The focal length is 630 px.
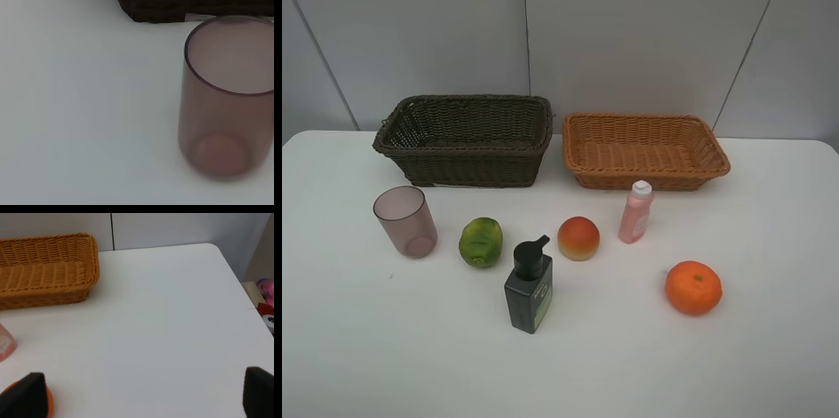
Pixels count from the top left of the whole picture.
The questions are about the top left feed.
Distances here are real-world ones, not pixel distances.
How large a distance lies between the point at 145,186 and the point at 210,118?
0.079 meters

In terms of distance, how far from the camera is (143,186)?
43.3 cm

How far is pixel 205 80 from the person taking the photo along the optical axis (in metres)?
0.365

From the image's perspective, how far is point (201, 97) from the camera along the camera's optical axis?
376mm

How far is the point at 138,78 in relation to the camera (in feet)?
1.647

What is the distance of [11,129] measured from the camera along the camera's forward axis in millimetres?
463

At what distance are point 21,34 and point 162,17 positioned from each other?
11.7 centimetres

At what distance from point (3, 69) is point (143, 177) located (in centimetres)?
14.9

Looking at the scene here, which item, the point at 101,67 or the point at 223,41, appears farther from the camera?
the point at 101,67

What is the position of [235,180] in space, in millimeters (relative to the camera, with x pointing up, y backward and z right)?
(-54, -439, 68)

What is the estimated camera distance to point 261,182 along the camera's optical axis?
1.441ft

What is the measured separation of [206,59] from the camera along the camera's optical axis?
395 mm

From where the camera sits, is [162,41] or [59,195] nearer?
[59,195]

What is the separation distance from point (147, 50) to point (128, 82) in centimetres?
3.8

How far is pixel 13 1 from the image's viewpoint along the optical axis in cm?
55.7

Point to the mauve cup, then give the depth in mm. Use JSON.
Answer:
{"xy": [238, 100], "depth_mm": 361}

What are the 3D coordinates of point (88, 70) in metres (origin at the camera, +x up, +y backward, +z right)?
(0.025, -0.505, -0.038)
